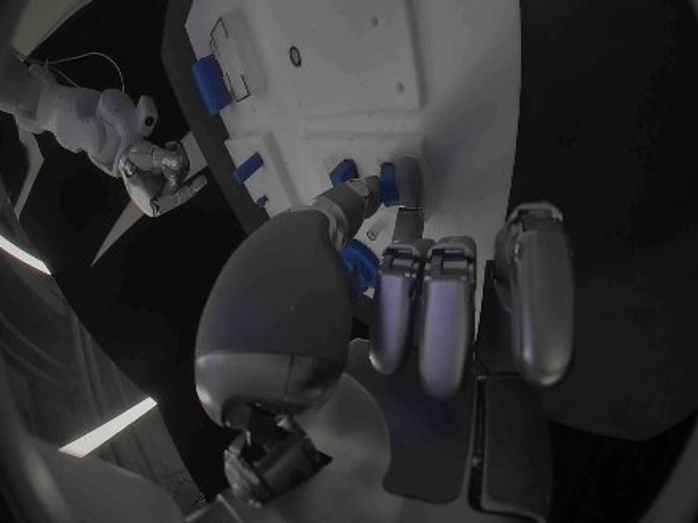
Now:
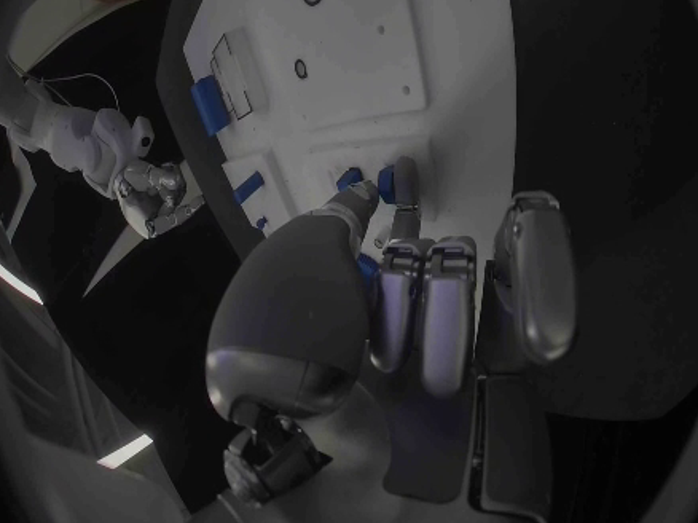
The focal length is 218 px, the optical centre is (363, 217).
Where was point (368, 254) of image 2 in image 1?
[365, 243]
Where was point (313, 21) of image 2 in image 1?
[305, 8]
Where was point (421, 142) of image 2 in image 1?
[416, 141]
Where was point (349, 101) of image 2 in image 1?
[343, 93]
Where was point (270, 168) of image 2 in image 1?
[269, 150]
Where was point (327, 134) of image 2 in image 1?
[323, 123]
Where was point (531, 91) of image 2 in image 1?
[536, 100]
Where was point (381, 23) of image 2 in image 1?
[375, 14]
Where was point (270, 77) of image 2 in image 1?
[267, 61]
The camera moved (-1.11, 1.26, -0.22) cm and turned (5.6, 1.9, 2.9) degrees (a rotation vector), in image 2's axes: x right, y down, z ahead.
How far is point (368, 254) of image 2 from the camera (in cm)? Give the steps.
Match in image 1: (365, 243)
Lens distortion: too large to triangulate
Depth ≈ 23.5 cm
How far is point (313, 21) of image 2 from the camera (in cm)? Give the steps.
Match in image 1: (305, 8)
Lens distortion: too large to triangulate
Depth ≈ 11.8 cm
